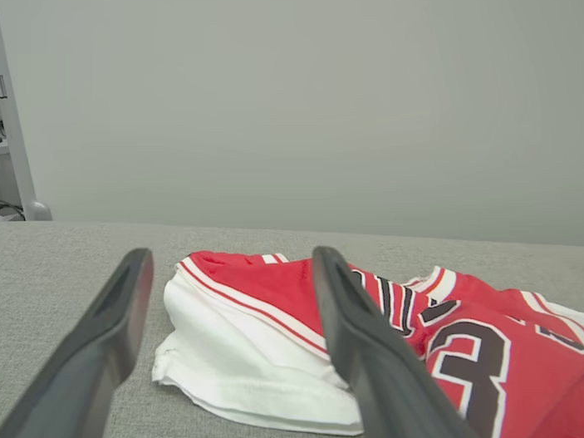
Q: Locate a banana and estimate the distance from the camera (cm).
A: Not in the image
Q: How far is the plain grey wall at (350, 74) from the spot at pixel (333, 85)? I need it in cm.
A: 2.6
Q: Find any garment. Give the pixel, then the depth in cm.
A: (483, 347), 20.6 centimeters
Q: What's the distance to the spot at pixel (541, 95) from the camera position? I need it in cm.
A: 60.8
